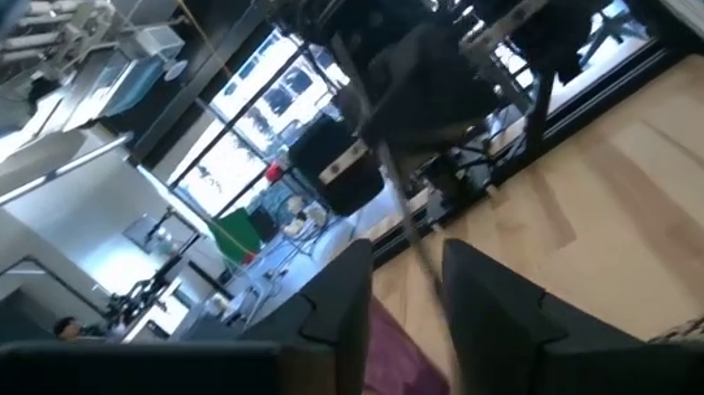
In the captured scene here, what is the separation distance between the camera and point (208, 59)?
5011 mm

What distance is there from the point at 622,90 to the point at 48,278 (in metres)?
5.04

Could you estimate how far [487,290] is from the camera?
0.07 meters

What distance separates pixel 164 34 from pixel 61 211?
2241mm

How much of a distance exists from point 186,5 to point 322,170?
544.6 centimetres

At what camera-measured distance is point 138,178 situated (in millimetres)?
5215

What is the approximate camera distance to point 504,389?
2.73 inches

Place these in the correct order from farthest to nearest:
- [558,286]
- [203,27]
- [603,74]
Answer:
[203,27], [603,74], [558,286]

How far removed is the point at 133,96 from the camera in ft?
16.84

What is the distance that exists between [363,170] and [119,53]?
5091 mm

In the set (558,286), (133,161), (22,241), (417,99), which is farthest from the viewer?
(133,161)

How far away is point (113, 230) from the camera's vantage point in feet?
15.60

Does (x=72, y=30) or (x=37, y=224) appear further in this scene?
(x=37, y=224)

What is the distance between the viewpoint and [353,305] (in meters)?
0.07

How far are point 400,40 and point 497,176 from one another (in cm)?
45.5

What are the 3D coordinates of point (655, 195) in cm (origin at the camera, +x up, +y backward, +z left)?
(0.2, -39.6, -29.7)

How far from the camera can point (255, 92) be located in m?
4.99

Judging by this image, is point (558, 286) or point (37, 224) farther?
point (37, 224)

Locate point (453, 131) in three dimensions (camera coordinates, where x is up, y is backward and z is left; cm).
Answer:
(3.6, -22.7, -5.5)

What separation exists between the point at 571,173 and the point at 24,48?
175.40 inches

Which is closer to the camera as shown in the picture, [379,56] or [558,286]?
[379,56]

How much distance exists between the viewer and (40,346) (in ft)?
0.12

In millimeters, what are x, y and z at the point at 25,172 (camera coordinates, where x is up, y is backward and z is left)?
(253, -4282, 3229)
